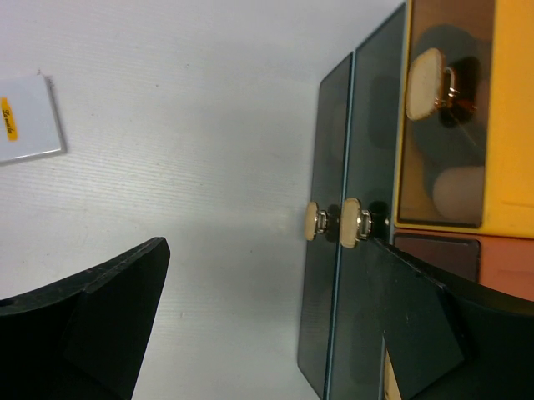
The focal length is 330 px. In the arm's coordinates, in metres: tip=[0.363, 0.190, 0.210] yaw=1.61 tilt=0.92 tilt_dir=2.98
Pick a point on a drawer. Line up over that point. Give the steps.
Drawer: at (465, 143)
Where the gripper would land: (219, 225)
Gap right in the image ≈ 0.107 m
Gap up in the image ≈ 0.050 m
Image right, in the arm's axes = (cos(yaw), sin(yaw)) = (cos(1.61), sin(1.61)) = (-0.039, 0.999)
Image up, in the arm's axes = (-sin(yaw), cos(yaw)) = (-0.999, -0.039)
Move = gap right × image right + gap up × image up = 0.107 × (-0.039, 0.999) + 0.050 × (-0.999, -0.039) = (-0.054, 0.105) m
Goal = tip + move = (0.363, 0.190) + (-0.054, 0.105) = (0.309, 0.295) m
Distance to move = √((-0.054)² + 0.105²) = 0.118 m
Lined up to begin with (within 0.02 m)? 0.118 ≥ 0.02, so no
